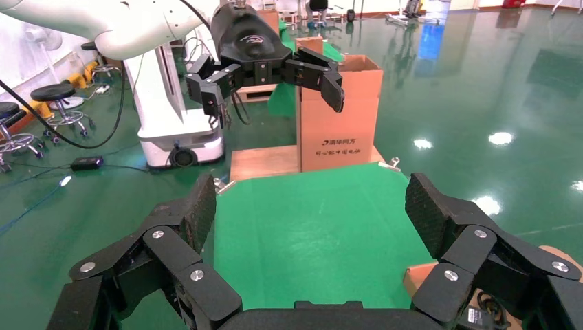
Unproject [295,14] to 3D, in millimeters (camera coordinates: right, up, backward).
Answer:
(29, 2443, -4726)

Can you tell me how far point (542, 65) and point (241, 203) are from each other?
419.2cm

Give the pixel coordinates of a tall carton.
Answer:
[340, 117]

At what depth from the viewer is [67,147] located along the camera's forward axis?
2555 mm

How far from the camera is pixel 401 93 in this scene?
9.740 feet

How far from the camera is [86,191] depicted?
204.5 cm

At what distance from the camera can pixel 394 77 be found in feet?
10.951

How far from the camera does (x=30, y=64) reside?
124.41 inches

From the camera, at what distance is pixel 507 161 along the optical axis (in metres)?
1.977

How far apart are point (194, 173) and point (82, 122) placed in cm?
163.3

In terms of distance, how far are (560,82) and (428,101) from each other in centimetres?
154.8

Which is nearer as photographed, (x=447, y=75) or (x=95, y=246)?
(x=95, y=246)

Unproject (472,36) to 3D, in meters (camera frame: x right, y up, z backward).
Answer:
(2.757, 2.025, -4.571)

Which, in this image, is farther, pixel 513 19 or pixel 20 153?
pixel 513 19

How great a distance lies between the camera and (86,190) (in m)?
2.064

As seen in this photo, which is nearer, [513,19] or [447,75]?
[447,75]

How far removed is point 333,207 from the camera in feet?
2.833

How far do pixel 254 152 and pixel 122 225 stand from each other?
996 millimetres
